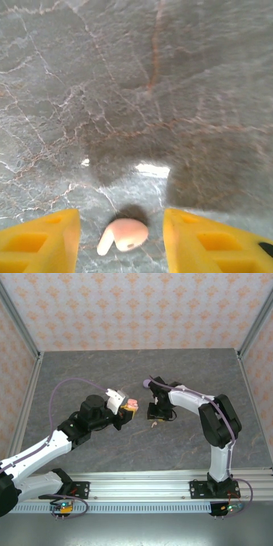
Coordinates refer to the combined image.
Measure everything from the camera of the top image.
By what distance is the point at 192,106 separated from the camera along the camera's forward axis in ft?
0.273

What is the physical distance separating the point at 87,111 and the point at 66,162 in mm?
29

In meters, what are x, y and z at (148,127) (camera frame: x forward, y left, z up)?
(0.089, -0.005, 0.004)

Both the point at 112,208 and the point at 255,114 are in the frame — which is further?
the point at 112,208

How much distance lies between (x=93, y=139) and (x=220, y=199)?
6.0 centimetres

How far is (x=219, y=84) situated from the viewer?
79 millimetres

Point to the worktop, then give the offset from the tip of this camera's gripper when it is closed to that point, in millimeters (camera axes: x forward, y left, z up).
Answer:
[107,85], offset (-9, 5, 54)

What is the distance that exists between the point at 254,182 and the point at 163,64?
5.9 cm

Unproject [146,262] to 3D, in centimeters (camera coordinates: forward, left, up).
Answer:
(12.0, -0.6, -6.8)

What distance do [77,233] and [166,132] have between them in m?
0.054

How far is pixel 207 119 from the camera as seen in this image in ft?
0.276

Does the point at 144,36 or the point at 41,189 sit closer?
the point at 144,36

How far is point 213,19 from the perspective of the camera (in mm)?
71

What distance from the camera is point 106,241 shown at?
116 mm

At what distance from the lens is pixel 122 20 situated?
0.246ft

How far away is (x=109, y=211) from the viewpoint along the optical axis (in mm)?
110

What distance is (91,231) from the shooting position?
0.387 feet

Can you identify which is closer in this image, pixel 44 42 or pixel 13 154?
pixel 44 42
